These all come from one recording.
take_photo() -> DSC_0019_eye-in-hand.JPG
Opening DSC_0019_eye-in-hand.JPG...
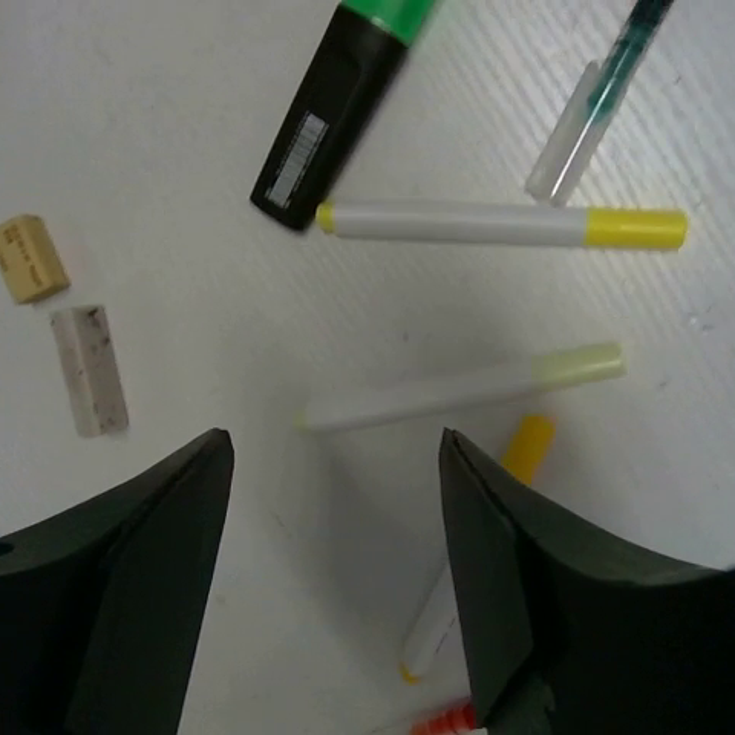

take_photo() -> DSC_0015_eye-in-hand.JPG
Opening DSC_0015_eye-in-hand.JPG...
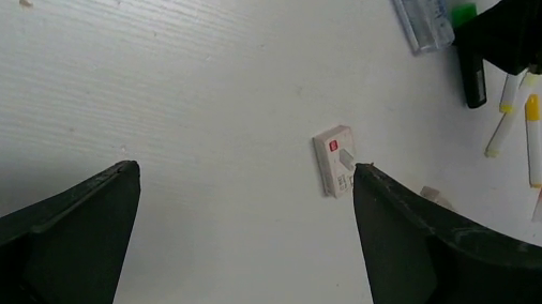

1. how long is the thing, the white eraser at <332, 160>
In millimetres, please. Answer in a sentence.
It comes to about 60 millimetres.
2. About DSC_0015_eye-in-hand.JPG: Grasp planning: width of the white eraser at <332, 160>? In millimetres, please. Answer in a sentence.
I'd estimate 30 millimetres.
